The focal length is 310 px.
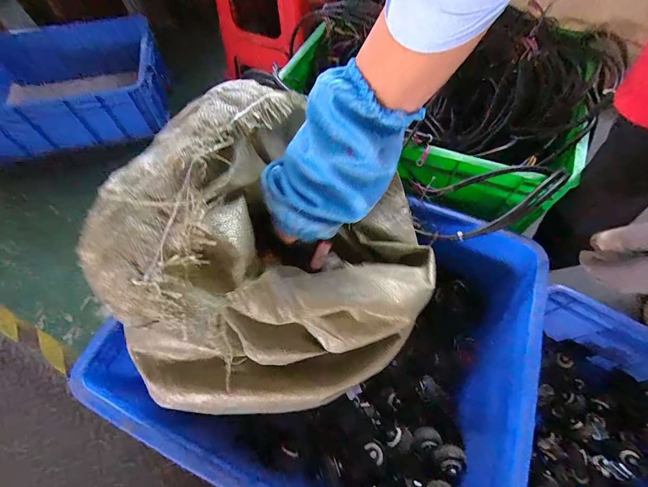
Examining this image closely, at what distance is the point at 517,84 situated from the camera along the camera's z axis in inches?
26.23

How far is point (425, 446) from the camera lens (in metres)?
0.53

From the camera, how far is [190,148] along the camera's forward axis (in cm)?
28.7

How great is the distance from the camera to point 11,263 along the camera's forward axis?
86.7 cm

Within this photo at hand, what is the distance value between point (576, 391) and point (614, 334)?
14.8cm

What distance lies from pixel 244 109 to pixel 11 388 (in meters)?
0.90

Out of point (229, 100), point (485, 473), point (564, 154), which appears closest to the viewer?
point (229, 100)

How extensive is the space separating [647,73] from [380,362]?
1.776 feet

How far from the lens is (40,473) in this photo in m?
0.66

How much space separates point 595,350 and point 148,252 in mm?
936

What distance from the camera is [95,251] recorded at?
0.28m

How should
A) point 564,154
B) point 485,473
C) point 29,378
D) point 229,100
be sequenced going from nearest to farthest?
point 229,100 < point 485,473 < point 564,154 < point 29,378

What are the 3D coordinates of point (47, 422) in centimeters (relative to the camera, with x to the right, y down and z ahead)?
(-62.7, 40.5, 71.2)

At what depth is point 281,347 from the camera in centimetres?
36.5

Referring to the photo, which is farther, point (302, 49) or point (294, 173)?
point (302, 49)

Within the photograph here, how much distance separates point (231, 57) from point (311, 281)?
1340mm

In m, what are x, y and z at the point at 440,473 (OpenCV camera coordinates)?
(0.181, 0.358, 0.488)

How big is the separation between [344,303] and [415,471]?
37.9cm

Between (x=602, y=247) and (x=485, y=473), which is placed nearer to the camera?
(x=602, y=247)

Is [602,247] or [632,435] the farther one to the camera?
[632,435]

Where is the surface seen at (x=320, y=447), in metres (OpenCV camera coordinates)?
(-0.006, 0.356, 0.548)

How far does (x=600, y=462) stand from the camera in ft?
2.09

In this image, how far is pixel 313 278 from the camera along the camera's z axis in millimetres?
340
